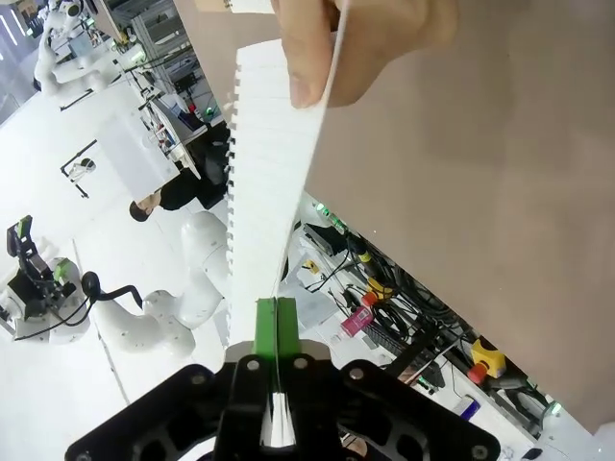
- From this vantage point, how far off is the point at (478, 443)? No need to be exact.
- Approximately 3in
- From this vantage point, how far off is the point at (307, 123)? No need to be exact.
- Approximately 6in
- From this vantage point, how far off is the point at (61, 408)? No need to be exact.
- Approximately 95in
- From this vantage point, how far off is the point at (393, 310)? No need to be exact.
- Approximately 40in
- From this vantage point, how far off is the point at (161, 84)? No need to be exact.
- Approximately 81in
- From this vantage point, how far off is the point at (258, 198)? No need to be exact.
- Approximately 7in
